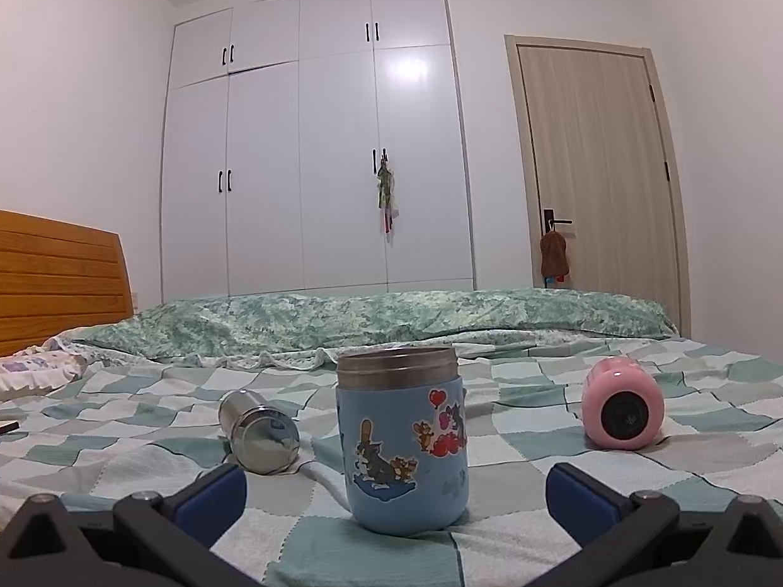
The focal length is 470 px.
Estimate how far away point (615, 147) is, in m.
2.22
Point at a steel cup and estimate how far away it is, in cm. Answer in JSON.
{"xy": [260, 439], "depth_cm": 40.9}
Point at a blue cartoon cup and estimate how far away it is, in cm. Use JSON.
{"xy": [402, 441], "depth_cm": 27.0}
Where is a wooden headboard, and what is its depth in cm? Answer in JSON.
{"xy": [4, 278], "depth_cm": 116.0}
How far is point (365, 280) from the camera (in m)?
2.37
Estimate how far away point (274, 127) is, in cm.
231.9
